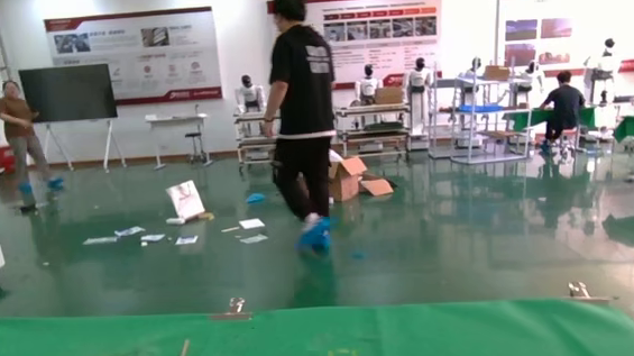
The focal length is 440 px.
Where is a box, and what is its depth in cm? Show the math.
Position in the image: (386, 96)
Edges: (375, 95), (403, 95)
Size in pixels = 403 - 375 = 28 px
Physical size ≈ 45.7 cm
Distance = focal length × physical size / size in pixels = 440 × 45.7 / 28 = 718.1 cm
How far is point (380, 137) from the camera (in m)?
6.749
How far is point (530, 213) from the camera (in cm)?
400.9
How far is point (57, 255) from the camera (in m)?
3.479
